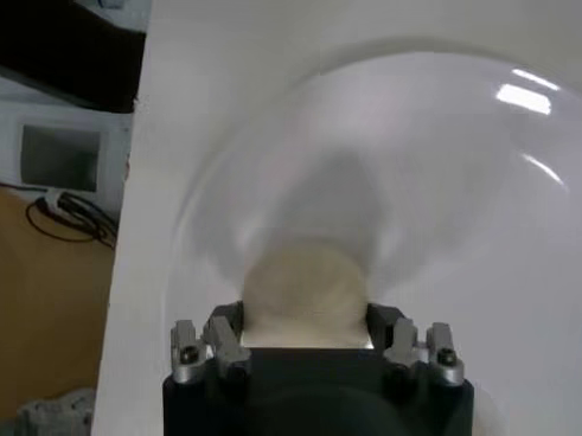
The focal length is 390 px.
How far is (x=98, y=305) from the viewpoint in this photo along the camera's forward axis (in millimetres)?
996

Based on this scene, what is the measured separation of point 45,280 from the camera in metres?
1.005

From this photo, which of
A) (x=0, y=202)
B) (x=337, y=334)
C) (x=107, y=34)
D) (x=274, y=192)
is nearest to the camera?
(x=337, y=334)

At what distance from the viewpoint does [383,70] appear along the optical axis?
0.236 metres

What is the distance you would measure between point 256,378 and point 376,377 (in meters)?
0.046

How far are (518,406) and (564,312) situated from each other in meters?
0.067

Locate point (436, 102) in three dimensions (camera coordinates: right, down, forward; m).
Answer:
(0.090, -0.071, 0.239)

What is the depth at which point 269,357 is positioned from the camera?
160 millimetres

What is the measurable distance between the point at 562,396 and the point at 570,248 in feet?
0.306

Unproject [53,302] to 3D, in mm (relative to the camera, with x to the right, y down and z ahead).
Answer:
(-623, 222, 1003)

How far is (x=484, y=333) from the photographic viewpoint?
0.811 ft

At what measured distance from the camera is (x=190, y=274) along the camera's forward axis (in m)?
0.241

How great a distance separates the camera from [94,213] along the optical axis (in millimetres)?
802

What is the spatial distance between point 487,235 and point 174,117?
22.0 cm

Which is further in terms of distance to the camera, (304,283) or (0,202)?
(0,202)

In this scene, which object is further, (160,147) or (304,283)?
(160,147)

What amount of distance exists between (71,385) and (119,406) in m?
0.922

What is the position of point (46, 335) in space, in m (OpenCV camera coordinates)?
(-0.641, 0.309, 1.001)

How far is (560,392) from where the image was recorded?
0.244 meters

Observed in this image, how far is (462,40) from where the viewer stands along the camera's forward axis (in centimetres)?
25.6

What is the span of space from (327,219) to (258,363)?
11.8 centimetres

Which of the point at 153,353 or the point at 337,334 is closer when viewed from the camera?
the point at 337,334

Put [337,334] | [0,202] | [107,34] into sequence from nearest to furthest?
[337,334] → [107,34] → [0,202]
